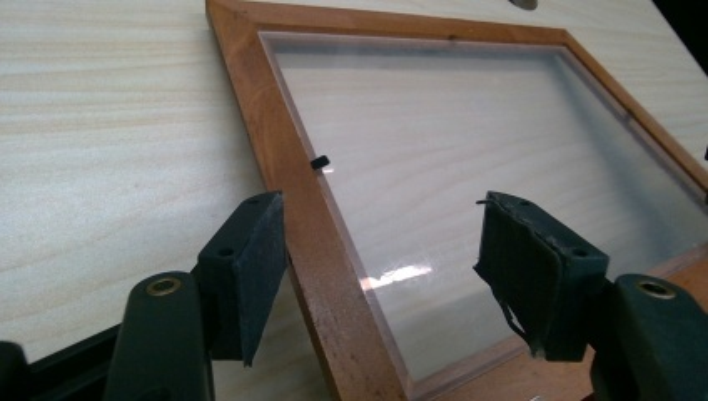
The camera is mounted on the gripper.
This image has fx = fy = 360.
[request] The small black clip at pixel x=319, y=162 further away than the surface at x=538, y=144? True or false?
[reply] False
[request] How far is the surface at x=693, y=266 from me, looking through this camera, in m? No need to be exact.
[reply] 0.16m
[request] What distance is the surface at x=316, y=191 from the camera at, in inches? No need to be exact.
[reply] 5in
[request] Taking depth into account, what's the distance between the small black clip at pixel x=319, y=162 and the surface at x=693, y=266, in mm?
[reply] 173mm
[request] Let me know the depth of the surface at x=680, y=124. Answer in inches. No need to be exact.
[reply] 13in
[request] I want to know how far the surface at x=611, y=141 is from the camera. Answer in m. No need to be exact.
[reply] 0.27m
